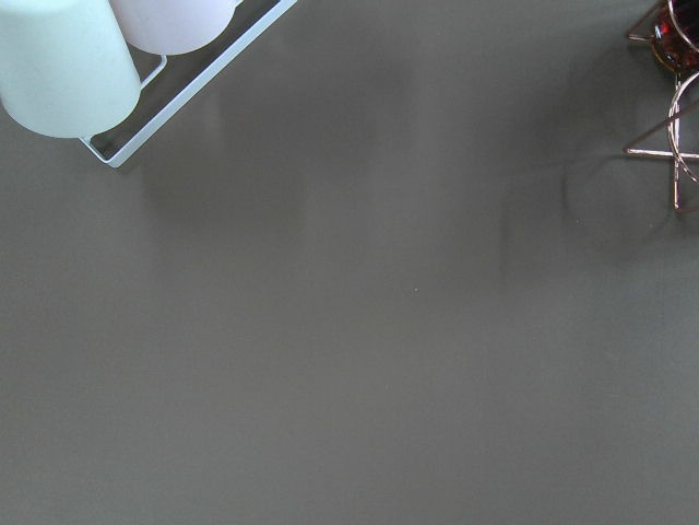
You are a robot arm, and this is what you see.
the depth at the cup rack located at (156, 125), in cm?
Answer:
It's 37.6 cm away.
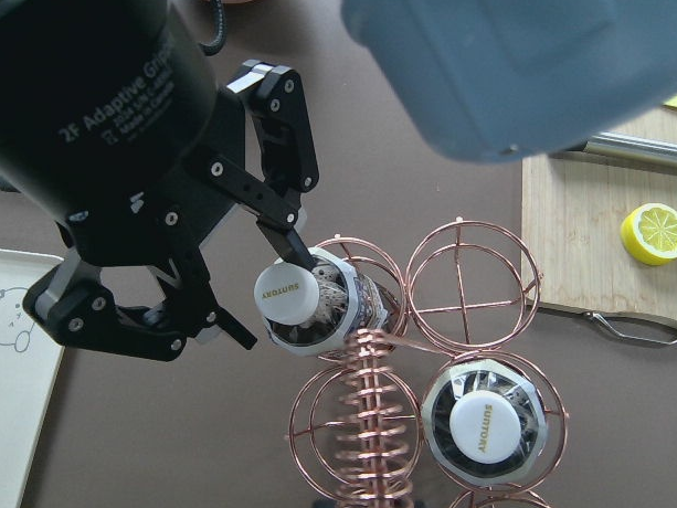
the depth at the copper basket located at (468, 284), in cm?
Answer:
It's 50.4 cm away.
